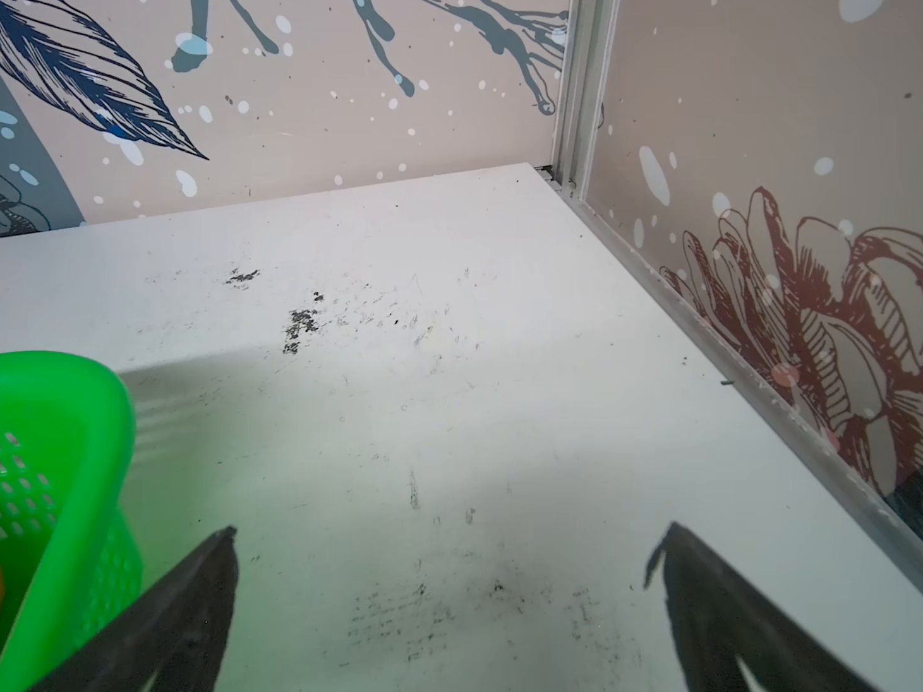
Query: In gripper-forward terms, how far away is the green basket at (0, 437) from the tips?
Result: Approximately 3.2 in
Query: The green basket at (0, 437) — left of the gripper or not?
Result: Yes
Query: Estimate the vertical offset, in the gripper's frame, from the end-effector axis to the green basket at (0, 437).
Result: 1.7 in down
